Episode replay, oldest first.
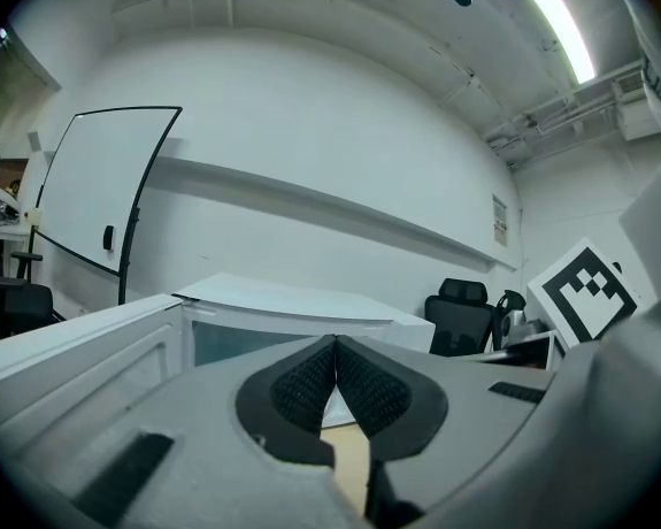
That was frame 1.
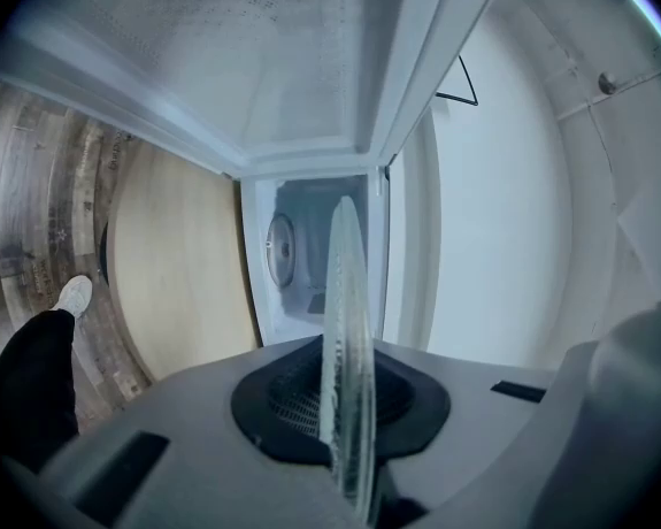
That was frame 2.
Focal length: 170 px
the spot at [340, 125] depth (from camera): 13.8 cm.
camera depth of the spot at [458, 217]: 81.6 cm.
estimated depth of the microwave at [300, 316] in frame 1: 24.8 cm.
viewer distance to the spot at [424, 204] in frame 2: 94.5 cm.
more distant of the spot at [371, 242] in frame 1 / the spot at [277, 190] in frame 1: The spot at [371, 242] in frame 1.
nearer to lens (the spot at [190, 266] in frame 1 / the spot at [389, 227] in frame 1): The spot at [190, 266] in frame 1.
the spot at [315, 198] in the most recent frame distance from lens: 48.0 cm.
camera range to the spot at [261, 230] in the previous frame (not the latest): 94.0 cm.
